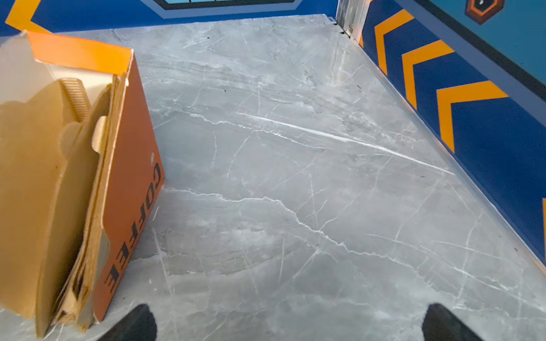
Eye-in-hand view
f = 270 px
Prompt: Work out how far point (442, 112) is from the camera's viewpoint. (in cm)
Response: 33.8 cm

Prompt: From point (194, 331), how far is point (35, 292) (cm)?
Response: 9.1 cm

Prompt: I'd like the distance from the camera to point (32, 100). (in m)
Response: 0.145 m

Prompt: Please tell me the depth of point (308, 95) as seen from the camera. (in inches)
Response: 12.5 in

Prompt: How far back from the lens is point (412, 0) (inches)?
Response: 13.8 in

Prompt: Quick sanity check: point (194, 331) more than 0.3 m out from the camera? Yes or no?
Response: No

